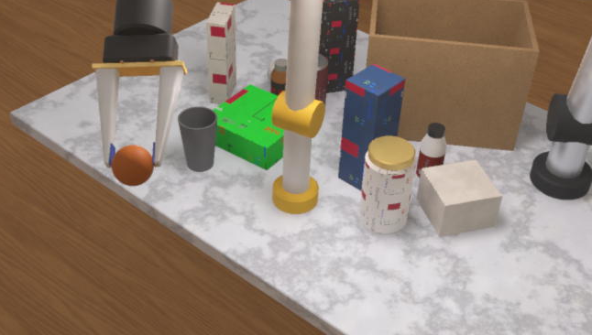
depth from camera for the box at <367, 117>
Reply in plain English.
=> Maybe 1.30 meters.
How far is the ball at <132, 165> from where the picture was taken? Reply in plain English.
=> Estimated at 0.83 meters.
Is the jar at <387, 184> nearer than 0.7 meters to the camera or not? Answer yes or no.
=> no
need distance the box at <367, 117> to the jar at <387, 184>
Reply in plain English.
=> They're about 0.13 meters apart.
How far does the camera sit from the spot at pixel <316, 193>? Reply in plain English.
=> Roughly 1.34 meters.
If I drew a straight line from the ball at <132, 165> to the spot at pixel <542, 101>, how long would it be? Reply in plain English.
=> It's about 2.23 meters.
